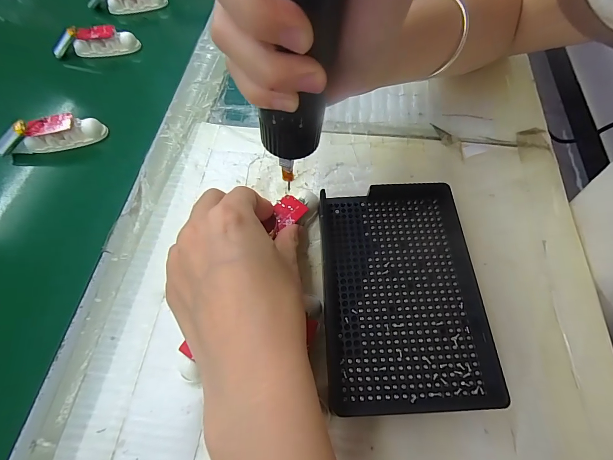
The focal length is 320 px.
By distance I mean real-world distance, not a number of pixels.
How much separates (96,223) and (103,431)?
0.363 metres

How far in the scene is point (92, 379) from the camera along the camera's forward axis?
0.634ft

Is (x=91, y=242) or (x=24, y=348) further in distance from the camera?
(x=91, y=242)

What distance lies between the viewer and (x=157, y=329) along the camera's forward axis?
0.682ft

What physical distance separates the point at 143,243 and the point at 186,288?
0.102 meters

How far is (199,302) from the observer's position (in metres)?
0.147

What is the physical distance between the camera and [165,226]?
24.0 centimetres

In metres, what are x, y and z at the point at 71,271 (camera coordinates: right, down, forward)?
(-0.319, 0.057, 0.449)

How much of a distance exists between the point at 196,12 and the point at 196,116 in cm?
20.8

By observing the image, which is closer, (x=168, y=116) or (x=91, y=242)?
(x=168, y=116)

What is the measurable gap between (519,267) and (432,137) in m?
0.126

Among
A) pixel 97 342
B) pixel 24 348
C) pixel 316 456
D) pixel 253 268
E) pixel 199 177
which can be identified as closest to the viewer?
pixel 316 456

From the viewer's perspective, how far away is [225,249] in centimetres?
14.7

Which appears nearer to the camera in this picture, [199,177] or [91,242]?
[199,177]

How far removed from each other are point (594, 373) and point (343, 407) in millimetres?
155

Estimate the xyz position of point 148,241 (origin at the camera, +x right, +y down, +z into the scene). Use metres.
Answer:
(-0.114, 0.008, 0.236)

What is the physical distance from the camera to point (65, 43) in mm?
335

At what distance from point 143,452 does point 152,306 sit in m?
0.080

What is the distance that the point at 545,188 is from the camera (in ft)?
0.805

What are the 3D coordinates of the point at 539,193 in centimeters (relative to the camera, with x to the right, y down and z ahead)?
(18.3, -2.9, 24.3)

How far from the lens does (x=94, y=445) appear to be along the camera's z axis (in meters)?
0.177

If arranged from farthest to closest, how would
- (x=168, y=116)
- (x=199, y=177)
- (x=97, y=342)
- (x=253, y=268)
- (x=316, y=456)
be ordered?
(x=168, y=116), (x=199, y=177), (x=97, y=342), (x=253, y=268), (x=316, y=456)

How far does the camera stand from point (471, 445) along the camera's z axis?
17.2cm
